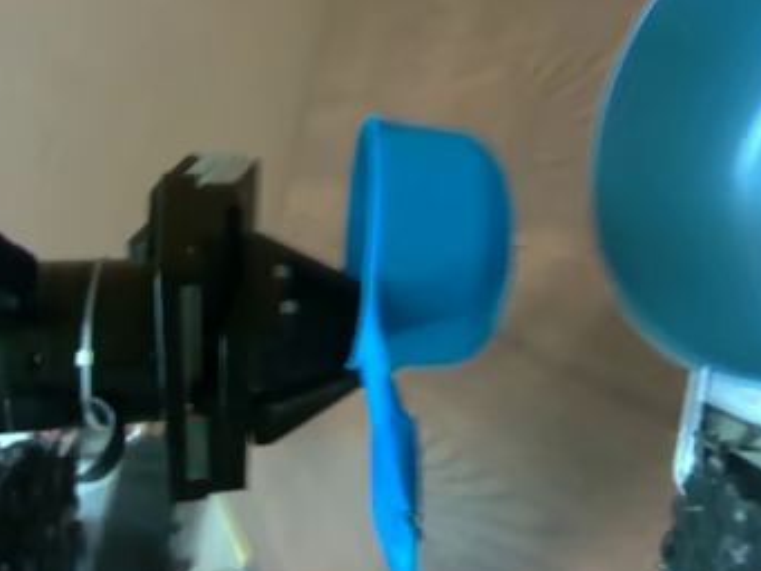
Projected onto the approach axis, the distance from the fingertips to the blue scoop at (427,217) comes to 11.9 centimetres.
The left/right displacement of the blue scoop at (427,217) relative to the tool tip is 1.2 centimetres to the right.
